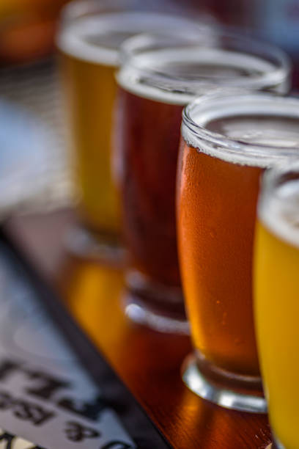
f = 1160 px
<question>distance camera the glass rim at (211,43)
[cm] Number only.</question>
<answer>45.0</answer>
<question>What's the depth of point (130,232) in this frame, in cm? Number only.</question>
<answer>43.9</answer>
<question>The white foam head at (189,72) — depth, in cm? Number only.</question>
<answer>43.1</answer>
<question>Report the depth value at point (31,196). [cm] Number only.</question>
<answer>55.9</answer>
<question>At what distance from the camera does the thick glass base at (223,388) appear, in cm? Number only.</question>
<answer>38.2</answer>
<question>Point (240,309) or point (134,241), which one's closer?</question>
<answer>point (240,309)</answer>
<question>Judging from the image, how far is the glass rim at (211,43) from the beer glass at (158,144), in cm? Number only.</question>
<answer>6.1</answer>
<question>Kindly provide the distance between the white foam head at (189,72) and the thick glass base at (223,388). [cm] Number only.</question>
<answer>12.1</answer>
